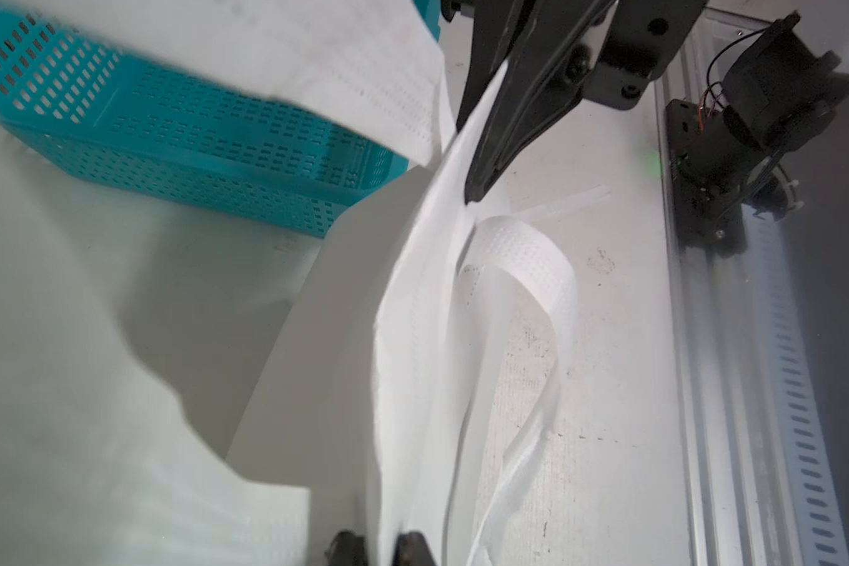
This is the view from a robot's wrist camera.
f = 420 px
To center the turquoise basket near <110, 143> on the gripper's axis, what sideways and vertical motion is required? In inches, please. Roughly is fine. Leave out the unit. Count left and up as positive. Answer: (7, 2)
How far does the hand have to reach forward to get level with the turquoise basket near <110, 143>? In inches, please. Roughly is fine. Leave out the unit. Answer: 10
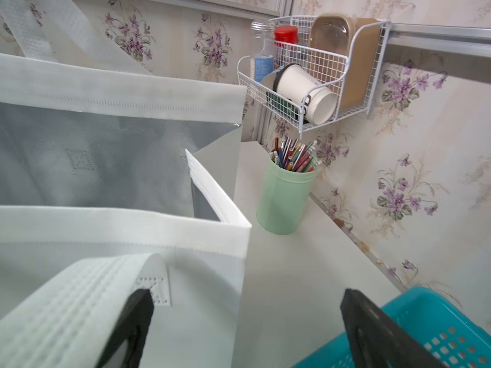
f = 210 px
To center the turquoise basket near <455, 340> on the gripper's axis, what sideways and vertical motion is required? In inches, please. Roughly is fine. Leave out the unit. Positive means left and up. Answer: (-11, -8)
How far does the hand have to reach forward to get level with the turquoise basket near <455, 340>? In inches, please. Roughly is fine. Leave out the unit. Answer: 4
